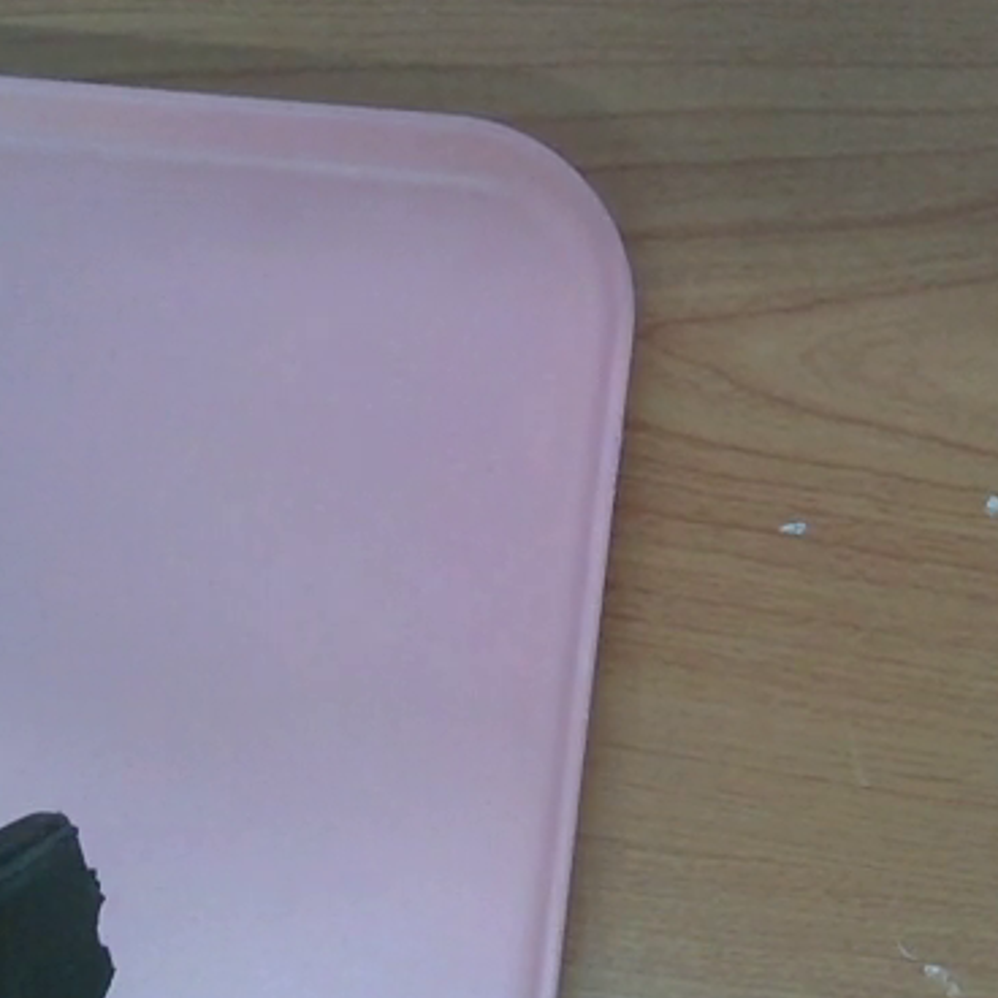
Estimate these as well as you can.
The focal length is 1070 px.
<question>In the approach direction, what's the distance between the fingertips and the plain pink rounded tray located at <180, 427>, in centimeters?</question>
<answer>Looks like 11.3 centimeters.</answer>
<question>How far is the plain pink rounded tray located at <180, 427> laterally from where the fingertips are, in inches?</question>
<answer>About 3.2 inches left.</answer>
